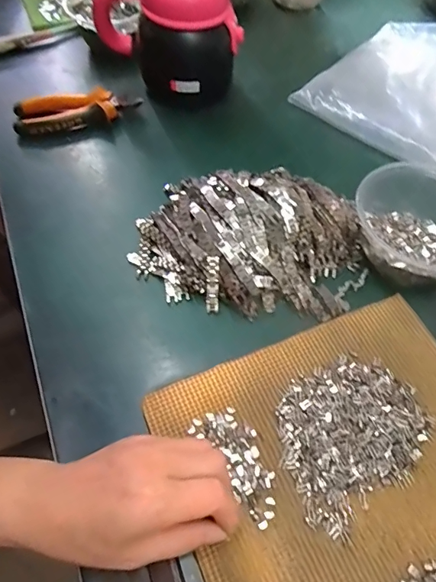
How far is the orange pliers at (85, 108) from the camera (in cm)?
55.4
